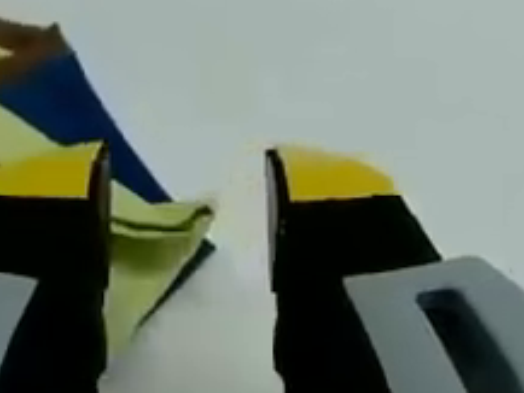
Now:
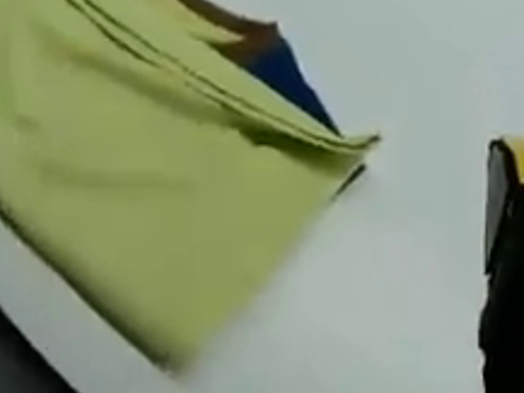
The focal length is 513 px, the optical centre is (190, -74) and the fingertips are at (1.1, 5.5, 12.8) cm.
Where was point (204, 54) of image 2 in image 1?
out of view
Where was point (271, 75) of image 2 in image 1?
[34, 105]
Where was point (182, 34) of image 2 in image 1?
out of view
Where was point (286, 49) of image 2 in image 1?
[71, 61]
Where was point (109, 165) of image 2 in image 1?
out of view
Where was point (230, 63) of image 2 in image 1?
out of view
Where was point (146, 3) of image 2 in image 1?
out of view
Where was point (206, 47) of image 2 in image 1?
out of view
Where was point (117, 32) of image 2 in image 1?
out of view
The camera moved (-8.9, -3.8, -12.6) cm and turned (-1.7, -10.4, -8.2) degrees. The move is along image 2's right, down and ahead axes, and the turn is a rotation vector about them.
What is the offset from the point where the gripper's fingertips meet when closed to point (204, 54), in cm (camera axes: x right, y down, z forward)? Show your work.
In image 1: out of view, so can't triangulate
Depth ≈ 34.8 cm
Right of the camera ≈ 0.9 cm
Down from the camera ≈ 8.9 cm
From the fingertips = (right, down, depth) - fingertips = (0.9, 8.9, 34.8) - (1.1, 5.5, 12.8) = (-0.2, 3.4, 22.0) cm
Between the fingers? no
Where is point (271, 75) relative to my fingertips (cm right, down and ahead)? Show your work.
In image 1: (34, 105)
Lens distortion: significant, but it mostly cancels in the depth
Corrected for the turn = (34, 105) rotated by (1.7, 10.4, 8.2) degrees = (111, 65)
Shift in x = 111 - 271 = -160 px
Pixels from centre = 111 - 190 = -79 px
Depth = (focal length · move right - pixels from centre · move ahead) / shift = (513 · (-8.9) - (-79) · (-12.6)) / (-160) = (-4565.7 - 995.4) / (-160) = -5561.1 / (-160) = 34.8 cm
Right of the camera ≈ 5.7 cm
Down from the camera ≈ 10.6 cm
From the fingertips = (right, down, depth) - fingertips = (5.7, 10.6, 34.8) - (1.1, 5.5, 12.8) = (4.6, 5.1, 22.0) cm
Between the fingers? no
